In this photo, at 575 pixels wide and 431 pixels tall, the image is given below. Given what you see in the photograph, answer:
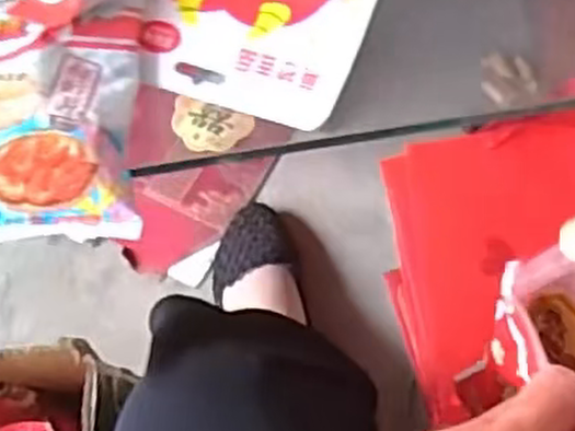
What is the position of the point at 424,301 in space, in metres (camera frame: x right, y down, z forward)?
(0.091, 0.057, 0.556)

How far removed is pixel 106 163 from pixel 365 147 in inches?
21.89

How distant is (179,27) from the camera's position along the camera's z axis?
37.9 cm

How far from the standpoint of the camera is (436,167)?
57.6 centimetres

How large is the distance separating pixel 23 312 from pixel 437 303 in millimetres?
479

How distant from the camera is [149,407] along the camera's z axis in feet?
1.103

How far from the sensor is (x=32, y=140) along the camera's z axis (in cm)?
33.3

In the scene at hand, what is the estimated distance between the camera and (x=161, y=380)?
13.34 inches

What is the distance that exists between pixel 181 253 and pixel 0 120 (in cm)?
54.4

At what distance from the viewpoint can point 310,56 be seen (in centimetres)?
36.1

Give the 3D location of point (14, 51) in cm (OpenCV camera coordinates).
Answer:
(-10.4, -6.4, 35.4)

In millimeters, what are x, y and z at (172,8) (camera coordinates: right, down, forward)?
(-48, -90, 382)

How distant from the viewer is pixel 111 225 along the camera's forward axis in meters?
0.328

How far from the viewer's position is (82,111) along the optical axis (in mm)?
340

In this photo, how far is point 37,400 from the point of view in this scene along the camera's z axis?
57.8 cm

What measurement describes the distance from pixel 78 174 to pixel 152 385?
85mm
